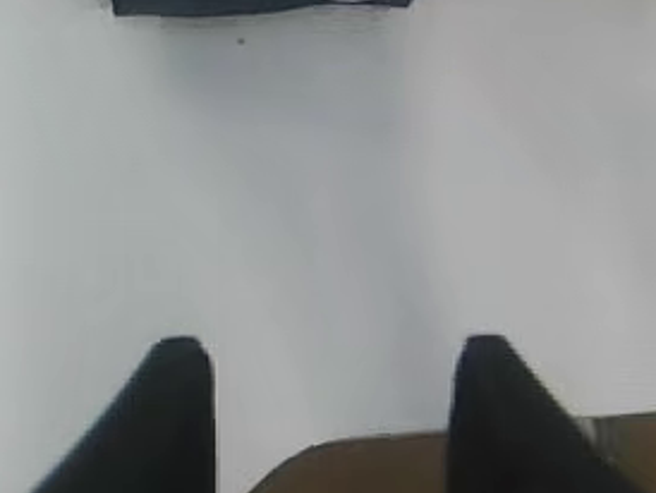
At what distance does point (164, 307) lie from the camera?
1.019ft

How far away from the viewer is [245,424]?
1.040ft

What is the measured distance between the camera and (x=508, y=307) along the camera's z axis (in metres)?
0.372

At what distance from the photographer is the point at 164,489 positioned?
92 mm
